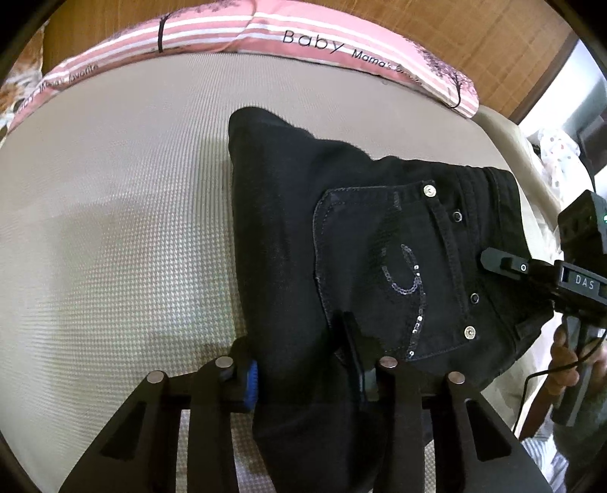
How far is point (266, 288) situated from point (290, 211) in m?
0.041

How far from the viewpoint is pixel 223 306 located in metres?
0.132

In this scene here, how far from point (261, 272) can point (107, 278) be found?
0.368ft

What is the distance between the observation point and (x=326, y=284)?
4.65 inches

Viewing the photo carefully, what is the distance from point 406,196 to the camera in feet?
0.518

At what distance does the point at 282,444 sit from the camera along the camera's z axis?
83 millimetres

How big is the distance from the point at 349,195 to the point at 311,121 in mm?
127

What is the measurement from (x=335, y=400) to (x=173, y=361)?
0.093 meters

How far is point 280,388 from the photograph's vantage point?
0.303 ft

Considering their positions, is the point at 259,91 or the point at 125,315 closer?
the point at 125,315

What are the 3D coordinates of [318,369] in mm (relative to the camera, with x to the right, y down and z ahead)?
(7, 52, 100)

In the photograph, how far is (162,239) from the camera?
0.135 meters

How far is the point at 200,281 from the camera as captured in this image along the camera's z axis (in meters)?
0.133

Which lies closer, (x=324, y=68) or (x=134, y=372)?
(x=134, y=372)

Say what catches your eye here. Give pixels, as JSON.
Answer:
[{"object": "wooden headboard", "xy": [474, 41]}]

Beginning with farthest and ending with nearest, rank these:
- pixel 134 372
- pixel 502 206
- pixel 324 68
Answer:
pixel 324 68 > pixel 502 206 > pixel 134 372

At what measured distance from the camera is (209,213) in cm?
15.0

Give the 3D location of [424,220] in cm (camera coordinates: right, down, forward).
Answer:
(8.9, -2.8, 15.7)
